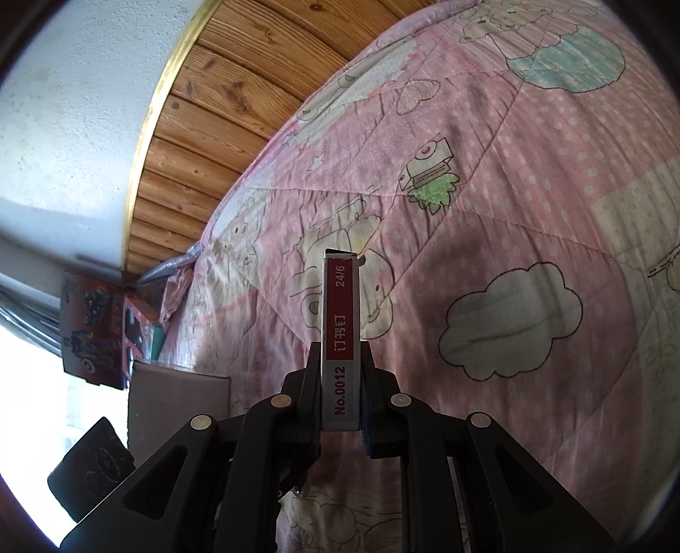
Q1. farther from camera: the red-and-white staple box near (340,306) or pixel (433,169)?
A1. pixel (433,169)

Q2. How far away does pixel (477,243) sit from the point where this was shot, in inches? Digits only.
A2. 4.5

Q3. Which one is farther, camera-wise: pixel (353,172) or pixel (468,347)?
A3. pixel (353,172)

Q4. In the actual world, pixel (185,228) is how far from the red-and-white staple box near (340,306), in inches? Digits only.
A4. 23.9

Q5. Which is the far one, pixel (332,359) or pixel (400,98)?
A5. pixel (400,98)

